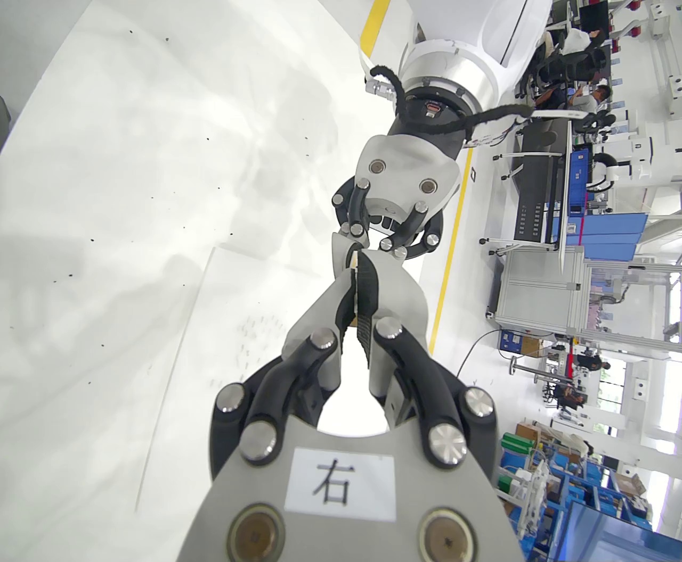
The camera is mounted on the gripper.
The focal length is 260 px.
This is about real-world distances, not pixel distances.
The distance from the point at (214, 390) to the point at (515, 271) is 3302 millimetres.
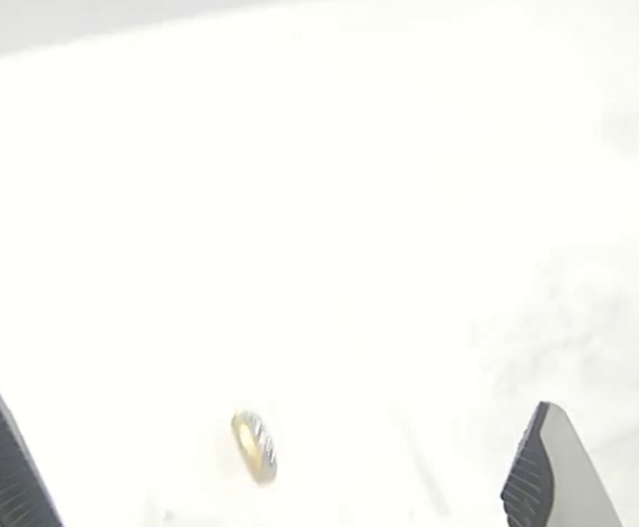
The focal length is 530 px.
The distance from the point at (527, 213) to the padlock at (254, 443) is 288 millimetres.
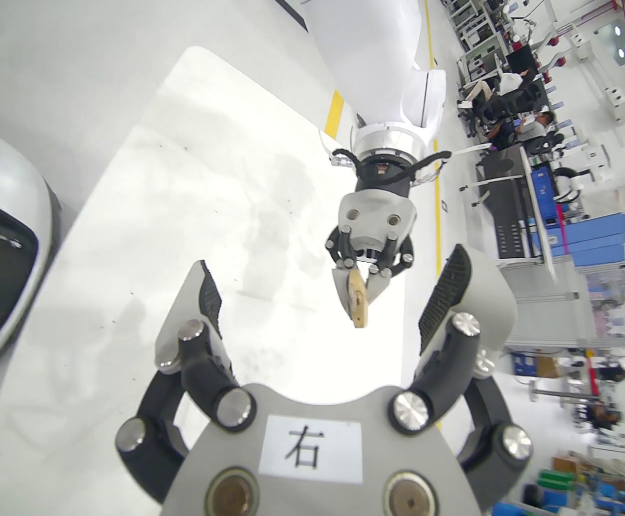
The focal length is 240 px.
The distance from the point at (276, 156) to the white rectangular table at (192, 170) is 159 millimetres.
